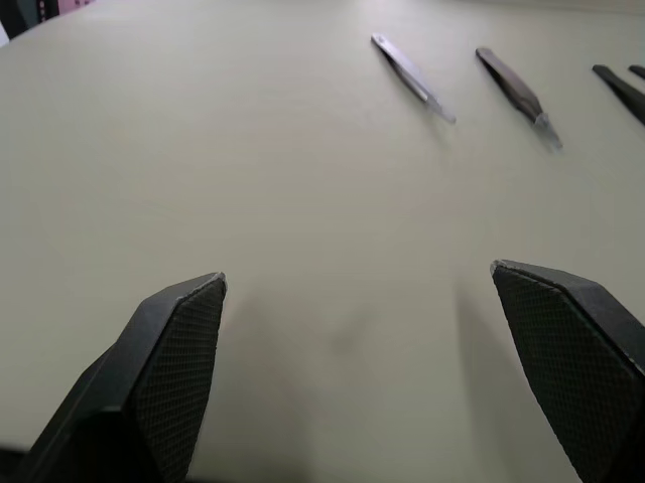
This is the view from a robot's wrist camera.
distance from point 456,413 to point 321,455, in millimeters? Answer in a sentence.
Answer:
Measured in 3D, the distance from point 456,413 to point 321,455 is 33 mm.
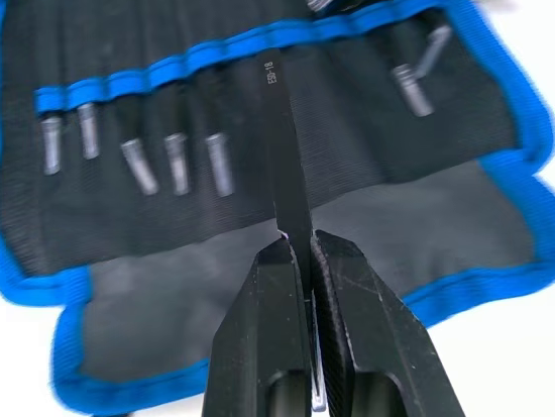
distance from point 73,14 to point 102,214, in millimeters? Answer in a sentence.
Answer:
Measured in 3D, the distance from point 73,14 to point 102,214 is 101 mm.
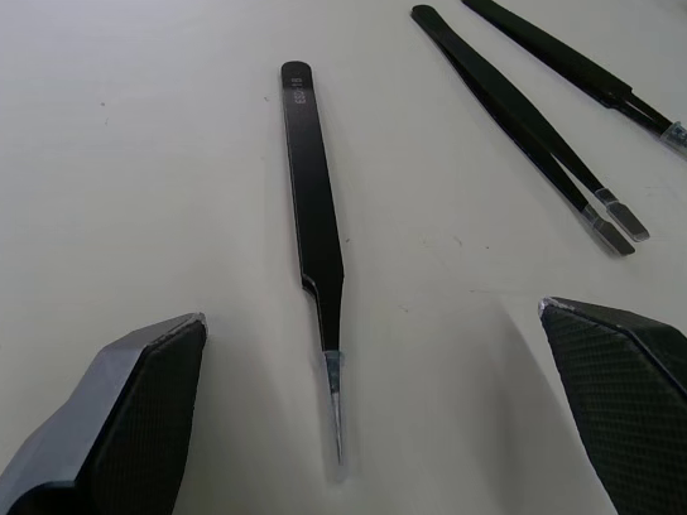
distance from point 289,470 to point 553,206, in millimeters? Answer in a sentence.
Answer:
Measured in 3D, the distance from point 289,470 to point 553,206 is 99 mm.
